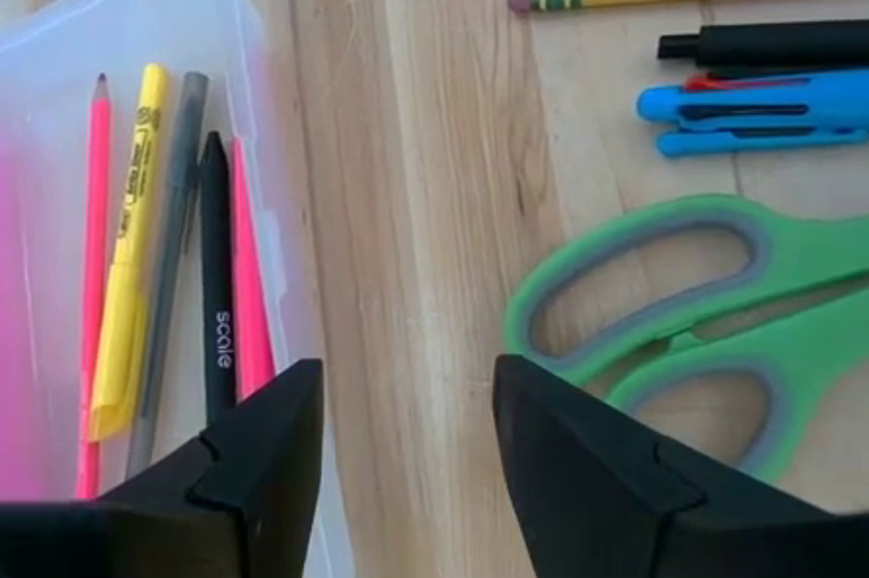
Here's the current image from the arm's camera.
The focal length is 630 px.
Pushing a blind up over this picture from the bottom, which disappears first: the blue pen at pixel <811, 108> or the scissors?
the scissors
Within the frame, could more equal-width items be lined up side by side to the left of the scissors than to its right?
yes
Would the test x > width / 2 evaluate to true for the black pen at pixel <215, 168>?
no
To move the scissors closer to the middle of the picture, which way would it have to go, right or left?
left
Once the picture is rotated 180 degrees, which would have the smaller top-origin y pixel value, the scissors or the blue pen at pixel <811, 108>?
the scissors
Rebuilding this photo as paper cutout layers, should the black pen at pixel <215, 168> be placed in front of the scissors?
no
